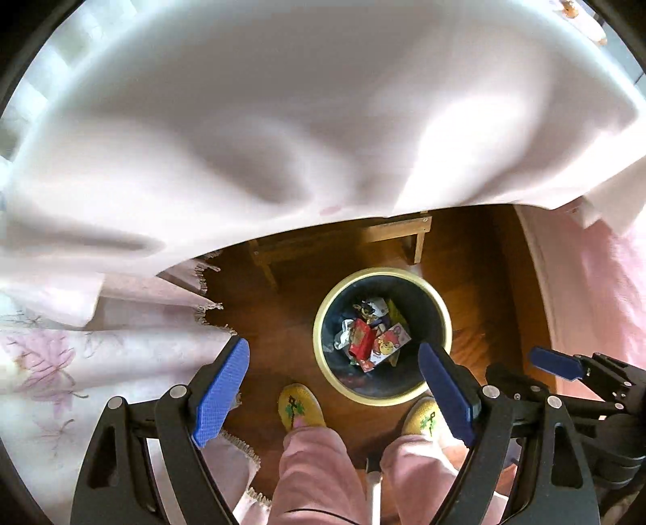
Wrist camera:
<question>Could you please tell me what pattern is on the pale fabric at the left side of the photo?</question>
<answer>Pink floral print</answer>
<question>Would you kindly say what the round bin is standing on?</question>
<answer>The round bin is standing on the brown floor.</answer>
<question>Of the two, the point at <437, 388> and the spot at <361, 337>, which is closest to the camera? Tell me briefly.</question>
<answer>The point at <437, 388> is the nearer one.</answer>
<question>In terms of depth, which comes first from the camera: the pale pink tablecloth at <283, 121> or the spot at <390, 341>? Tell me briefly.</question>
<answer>It looks like the pale pink tablecloth is nearer.</answer>
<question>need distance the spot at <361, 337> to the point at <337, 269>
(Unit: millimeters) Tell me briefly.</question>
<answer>Just about 190 mm.</answer>
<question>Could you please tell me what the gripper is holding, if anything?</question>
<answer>Nothing, it's empty</answer>
